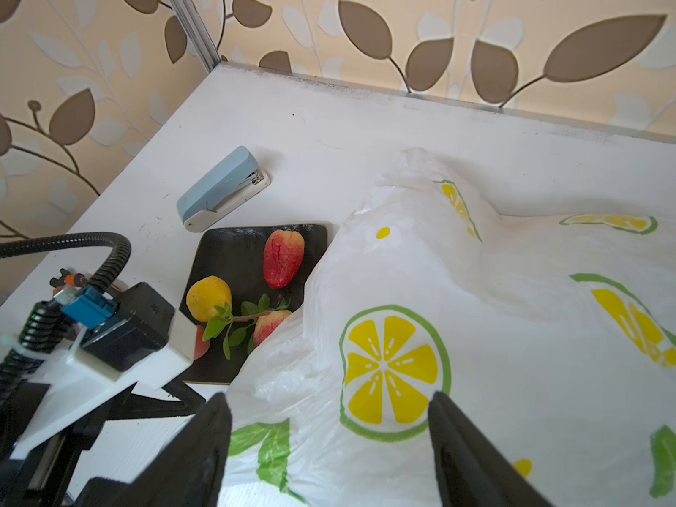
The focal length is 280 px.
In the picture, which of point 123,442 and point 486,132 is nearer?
point 123,442

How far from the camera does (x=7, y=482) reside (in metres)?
0.141

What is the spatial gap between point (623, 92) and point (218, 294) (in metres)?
0.602

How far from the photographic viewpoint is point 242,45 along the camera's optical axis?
638 mm

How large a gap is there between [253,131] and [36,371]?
487mm

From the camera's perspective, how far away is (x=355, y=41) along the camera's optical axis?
513mm

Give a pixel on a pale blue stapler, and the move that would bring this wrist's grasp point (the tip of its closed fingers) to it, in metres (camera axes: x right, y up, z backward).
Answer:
(221, 196), offset (-0.179, 0.133, -0.342)

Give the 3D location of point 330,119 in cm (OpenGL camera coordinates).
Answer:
(-1.5, 23.3, -52.2)

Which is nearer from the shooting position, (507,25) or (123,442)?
(123,442)

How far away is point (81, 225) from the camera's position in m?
0.511

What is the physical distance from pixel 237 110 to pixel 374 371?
22.72 inches

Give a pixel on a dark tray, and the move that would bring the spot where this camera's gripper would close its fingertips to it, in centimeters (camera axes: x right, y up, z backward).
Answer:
(230, 255), offset (-15.3, 4.5, -31.6)

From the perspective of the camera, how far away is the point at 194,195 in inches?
16.67

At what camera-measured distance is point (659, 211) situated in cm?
36.1

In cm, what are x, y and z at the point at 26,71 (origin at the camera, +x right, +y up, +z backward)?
(-51.6, 28.2, -44.4)

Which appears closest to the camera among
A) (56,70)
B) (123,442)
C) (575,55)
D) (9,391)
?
(9,391)

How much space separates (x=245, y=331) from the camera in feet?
1.165

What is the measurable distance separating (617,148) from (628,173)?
0.137 feet

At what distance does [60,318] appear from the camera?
0.451 ft
